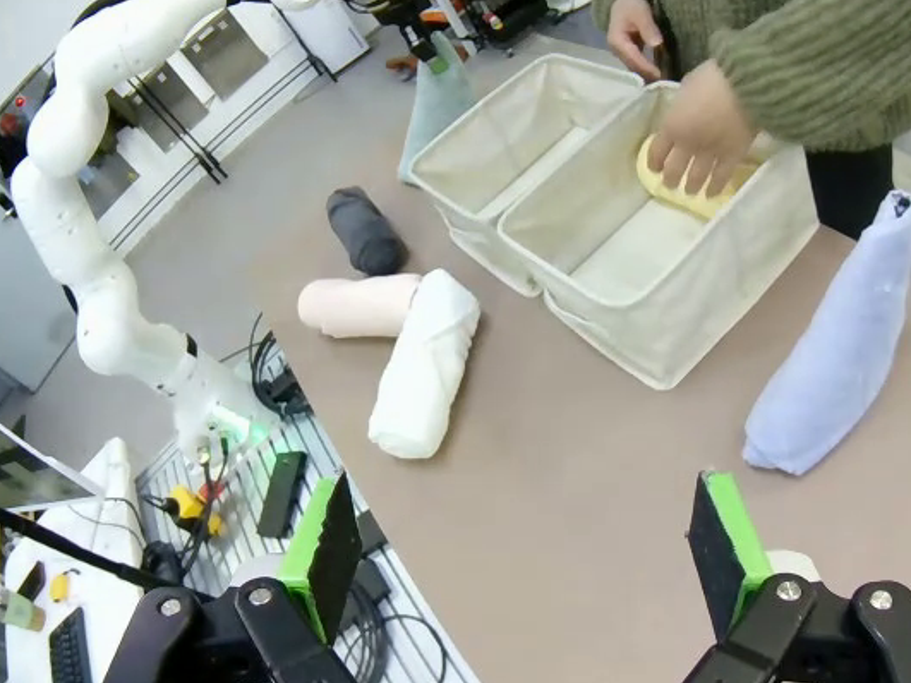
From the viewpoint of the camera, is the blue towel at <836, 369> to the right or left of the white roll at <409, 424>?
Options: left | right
right
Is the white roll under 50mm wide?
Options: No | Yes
No
